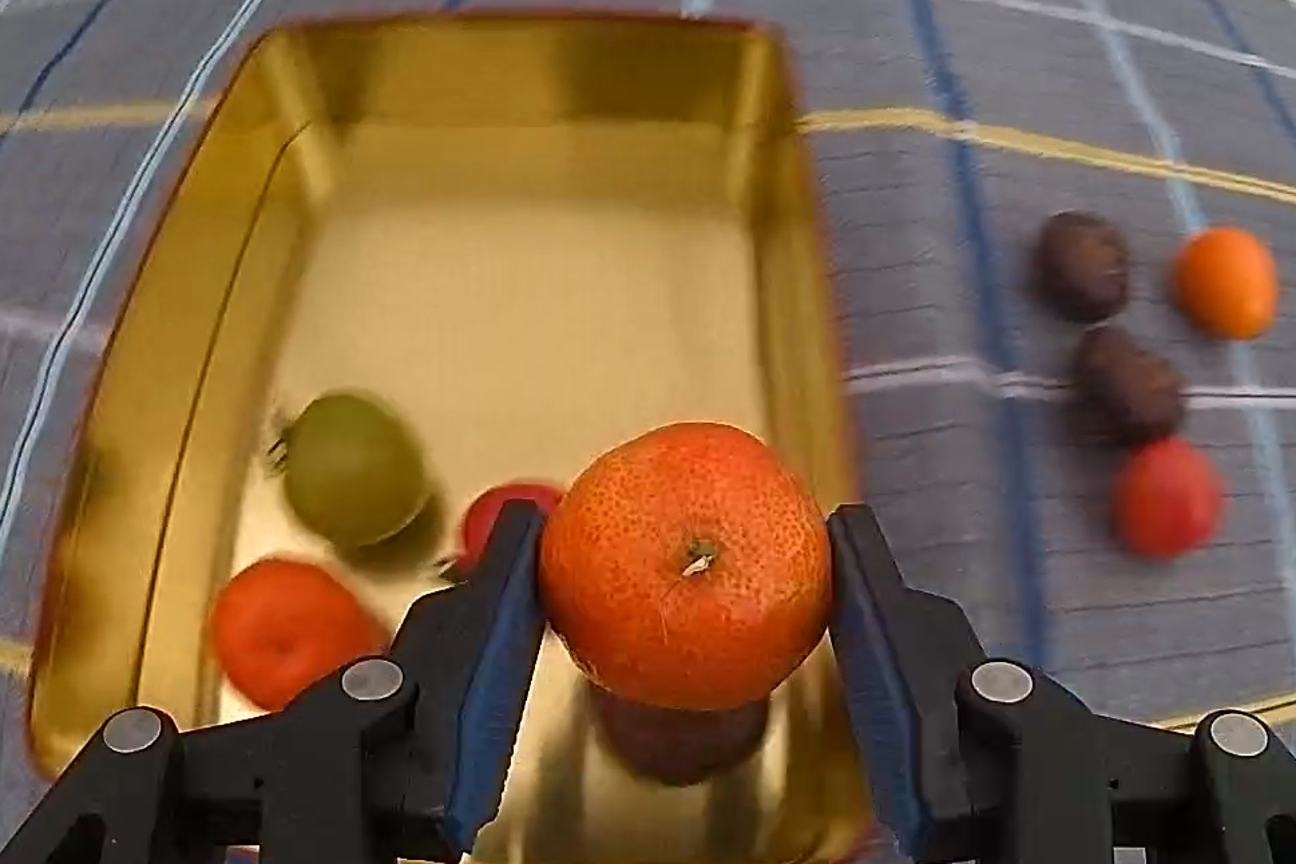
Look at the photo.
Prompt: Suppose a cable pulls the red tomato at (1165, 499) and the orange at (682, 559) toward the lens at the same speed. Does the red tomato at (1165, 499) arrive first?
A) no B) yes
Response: A

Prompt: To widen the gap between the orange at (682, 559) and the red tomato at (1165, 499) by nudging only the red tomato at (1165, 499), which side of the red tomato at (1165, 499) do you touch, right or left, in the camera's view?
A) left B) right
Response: A

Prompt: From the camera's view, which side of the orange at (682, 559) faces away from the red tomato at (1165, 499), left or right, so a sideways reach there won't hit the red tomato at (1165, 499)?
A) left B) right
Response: A

